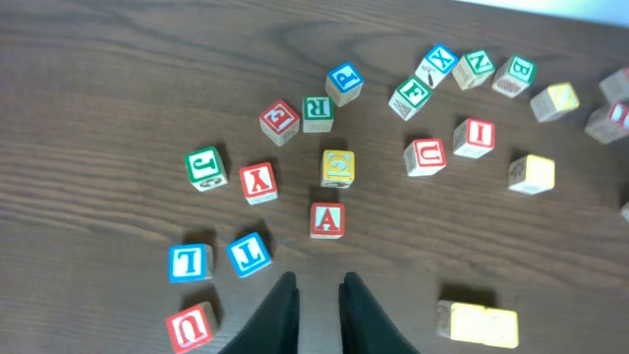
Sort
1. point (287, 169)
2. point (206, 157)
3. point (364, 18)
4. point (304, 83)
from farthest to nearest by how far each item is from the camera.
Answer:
point (364, 18), point (304, 83), point (287, 169), point (206, 157)

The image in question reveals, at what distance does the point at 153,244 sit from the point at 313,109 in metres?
0.204

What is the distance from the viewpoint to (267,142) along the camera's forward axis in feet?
1.128

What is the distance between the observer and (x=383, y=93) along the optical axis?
372 mm

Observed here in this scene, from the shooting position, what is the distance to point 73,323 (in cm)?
28.1

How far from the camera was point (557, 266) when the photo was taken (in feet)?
1.084

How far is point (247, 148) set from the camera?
1.115 ft

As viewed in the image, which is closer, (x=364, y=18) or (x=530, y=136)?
(x=530, y=136)

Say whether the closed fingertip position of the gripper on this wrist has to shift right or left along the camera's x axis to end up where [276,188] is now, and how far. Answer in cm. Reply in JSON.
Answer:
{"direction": "left", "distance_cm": 3.7}

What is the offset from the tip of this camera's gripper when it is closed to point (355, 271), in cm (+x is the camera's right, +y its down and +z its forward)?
(3.9, 5.9, 21.8)

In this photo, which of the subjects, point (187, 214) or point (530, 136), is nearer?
point (187, 214)

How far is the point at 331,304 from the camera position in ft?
0.995

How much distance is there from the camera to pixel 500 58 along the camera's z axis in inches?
15.76

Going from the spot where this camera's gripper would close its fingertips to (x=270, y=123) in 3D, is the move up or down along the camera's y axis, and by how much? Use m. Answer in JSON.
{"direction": "up", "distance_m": 0.087}

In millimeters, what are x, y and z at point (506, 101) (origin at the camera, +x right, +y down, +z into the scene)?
(229, -91, 382)

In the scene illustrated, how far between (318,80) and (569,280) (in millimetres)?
343

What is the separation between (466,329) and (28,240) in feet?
1.345

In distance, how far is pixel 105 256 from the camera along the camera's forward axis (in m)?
0.299

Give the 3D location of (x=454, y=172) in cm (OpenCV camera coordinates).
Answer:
(15.2, -0.5, 35.1)

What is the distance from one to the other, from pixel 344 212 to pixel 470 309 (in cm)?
14.3

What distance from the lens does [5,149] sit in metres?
0.319

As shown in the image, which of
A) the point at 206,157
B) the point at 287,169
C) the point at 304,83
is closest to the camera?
the point at 206,157

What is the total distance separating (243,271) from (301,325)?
77 millimetres

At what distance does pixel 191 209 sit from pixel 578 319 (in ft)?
1.322

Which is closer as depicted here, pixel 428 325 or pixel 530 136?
pixel 428 325

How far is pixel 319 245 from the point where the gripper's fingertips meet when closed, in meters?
0.225

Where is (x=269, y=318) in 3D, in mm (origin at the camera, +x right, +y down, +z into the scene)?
(-10, 30, 68)
